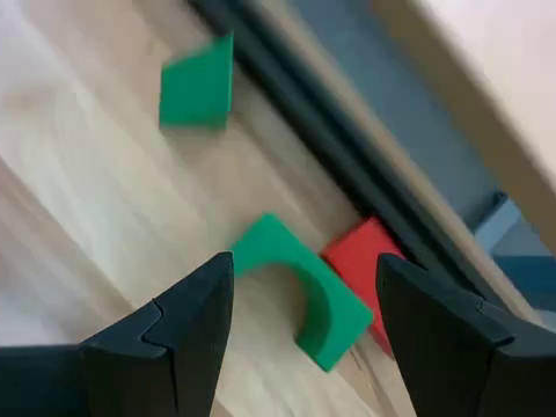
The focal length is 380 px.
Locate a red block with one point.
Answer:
(371, 257)

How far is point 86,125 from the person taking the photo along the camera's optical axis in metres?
0.16

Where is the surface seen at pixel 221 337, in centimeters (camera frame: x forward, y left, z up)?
(8.6, 1.3, -3.0)

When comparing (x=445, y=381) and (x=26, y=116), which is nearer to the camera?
(x=445, y=381)

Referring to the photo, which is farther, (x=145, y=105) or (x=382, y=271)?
(x=145, y=105)

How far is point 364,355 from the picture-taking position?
0.18 metres

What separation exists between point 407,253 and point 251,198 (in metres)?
0.08

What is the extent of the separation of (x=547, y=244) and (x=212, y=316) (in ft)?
0.57

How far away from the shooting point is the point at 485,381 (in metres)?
0.06

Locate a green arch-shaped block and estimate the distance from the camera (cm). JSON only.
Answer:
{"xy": [345, 312], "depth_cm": 15.7}

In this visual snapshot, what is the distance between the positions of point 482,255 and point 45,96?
21.5 centimetres

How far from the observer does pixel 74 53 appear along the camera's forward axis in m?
0.16

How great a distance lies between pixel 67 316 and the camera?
15.2 centimetres

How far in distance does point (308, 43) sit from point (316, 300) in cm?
12.3

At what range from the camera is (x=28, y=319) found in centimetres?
14.9

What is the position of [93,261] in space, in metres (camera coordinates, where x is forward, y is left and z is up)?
(0.156, 0.077, -0.022)

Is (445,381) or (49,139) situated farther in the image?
(49,139)

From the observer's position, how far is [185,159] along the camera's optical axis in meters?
0.17

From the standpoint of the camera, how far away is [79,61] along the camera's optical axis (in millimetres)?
163
